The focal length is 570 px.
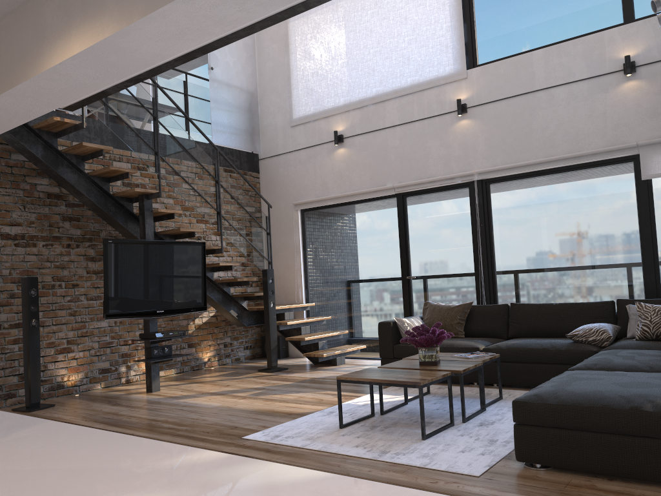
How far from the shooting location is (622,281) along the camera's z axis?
557 cm

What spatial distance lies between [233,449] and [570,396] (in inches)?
78.0

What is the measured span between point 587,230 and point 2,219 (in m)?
5.73

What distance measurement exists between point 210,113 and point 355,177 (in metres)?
2.14

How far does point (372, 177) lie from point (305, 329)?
2.10 m

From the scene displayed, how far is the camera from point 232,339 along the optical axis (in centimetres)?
772

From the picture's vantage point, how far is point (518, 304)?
18.5 ft

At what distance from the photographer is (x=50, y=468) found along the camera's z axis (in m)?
0.91

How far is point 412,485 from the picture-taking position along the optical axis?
2724mm

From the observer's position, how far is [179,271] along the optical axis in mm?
5920

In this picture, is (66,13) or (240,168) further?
(240,168)

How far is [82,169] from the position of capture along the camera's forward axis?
5590mm

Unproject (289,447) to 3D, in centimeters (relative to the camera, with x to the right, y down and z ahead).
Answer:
(-25, 116, 348)

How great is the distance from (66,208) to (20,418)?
5.18 metres

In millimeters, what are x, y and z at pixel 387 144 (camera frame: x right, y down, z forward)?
(706, -1390, 7076)

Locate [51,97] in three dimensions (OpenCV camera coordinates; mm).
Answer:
(-1714, -980, 3514)

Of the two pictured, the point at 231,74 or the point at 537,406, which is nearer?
the point at 537,406

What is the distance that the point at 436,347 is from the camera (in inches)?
165

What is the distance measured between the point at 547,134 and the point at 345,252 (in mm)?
2864

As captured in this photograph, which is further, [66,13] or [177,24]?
[66,13]

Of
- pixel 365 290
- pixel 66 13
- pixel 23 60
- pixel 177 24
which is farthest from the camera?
pixel 365 290

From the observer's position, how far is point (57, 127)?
5.26 meters

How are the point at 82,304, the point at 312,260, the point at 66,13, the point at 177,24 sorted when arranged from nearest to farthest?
the point at 177,24, the point at 66,13, the point at 82,304, the point at 312,260
